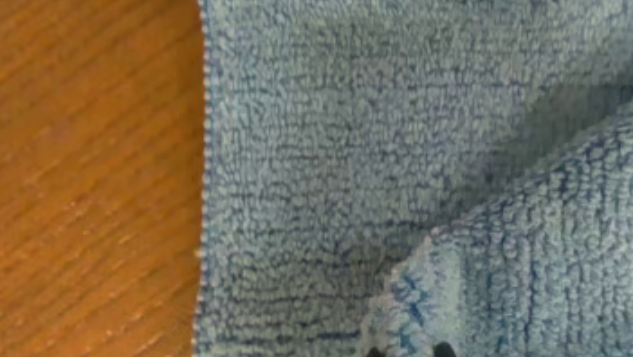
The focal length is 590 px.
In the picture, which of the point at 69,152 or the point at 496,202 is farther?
the point at 69,152

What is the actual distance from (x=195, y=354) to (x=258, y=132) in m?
0.05

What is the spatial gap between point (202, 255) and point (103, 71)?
0.149 feet

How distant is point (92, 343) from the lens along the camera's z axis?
129 mm

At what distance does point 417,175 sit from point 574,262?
1.37 inches

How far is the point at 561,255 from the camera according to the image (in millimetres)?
106

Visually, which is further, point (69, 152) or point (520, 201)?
point (69, 152)

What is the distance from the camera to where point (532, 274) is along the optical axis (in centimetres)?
10.7

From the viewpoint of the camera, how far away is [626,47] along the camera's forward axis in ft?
0.36

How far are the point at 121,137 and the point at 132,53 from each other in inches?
0.73

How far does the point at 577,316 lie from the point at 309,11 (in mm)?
81

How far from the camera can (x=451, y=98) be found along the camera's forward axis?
0.12m

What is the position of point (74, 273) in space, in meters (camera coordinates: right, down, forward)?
(-0.050, 0.020, 0.131)

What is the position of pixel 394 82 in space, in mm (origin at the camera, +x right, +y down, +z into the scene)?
(16, -20, 119)

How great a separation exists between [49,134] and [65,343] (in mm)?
44

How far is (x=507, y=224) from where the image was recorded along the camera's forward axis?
0.11 m

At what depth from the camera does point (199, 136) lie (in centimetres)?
12.9

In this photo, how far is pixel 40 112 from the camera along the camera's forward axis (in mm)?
134

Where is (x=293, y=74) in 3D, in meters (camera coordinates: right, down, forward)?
(-0.004, -0.021, 0.123)

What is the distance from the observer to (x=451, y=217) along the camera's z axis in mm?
115
